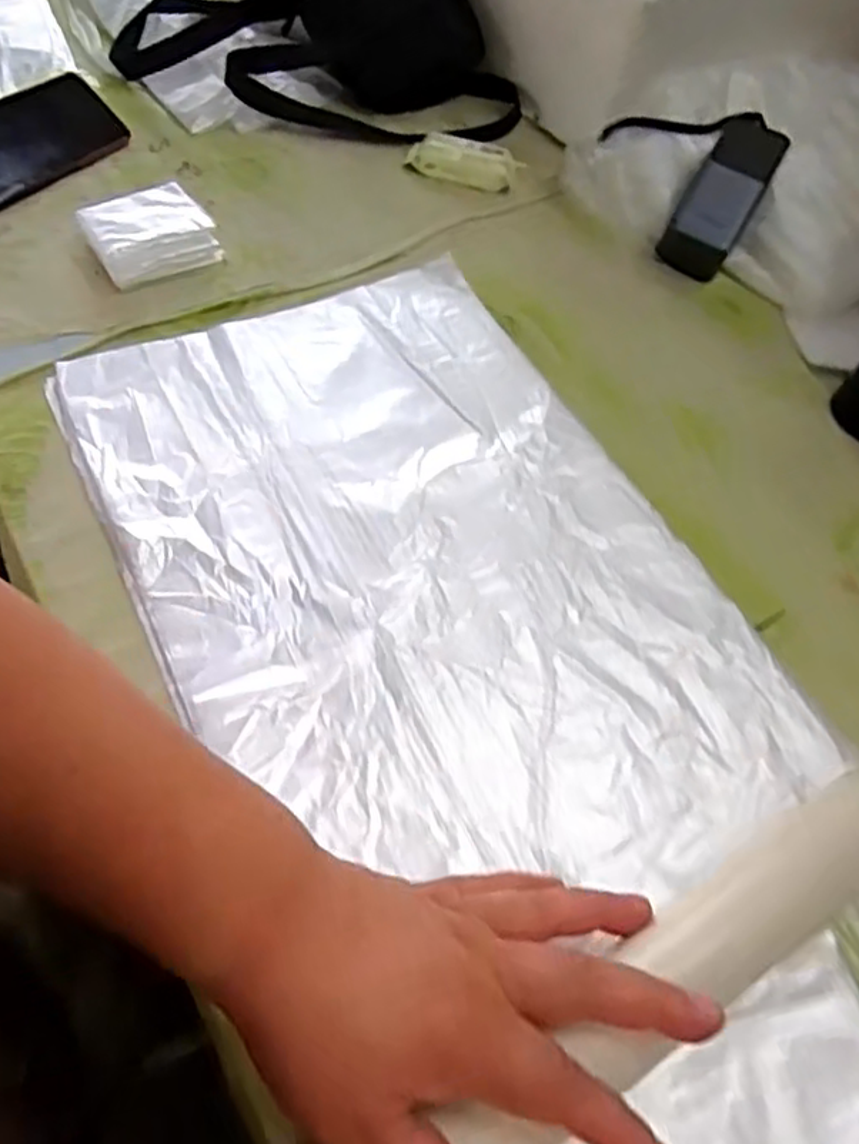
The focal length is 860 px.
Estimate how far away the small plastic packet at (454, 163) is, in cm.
75.6
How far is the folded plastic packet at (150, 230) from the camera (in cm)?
63.4
